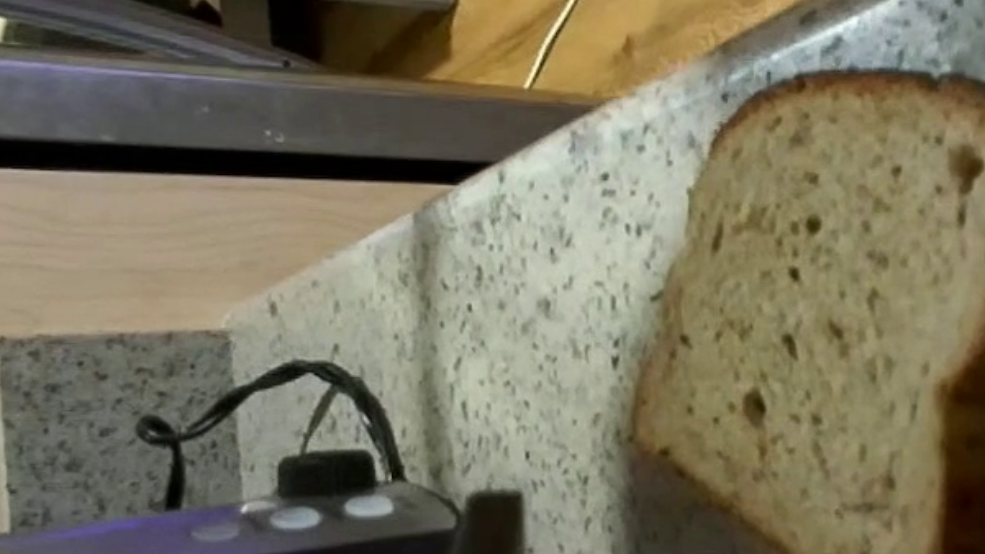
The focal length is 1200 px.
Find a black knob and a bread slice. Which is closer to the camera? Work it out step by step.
Black knob: pixel (336, 471), depth ≈ 33.9 cm
Bread slice: pixel (831, 361), depth ≈ 19.4 cm
Compare the depths: 19.4 < 33.9
Closer to the camera: bread slice
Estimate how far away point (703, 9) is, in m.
1.650
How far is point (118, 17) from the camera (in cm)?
68.1
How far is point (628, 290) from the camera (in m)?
0.270
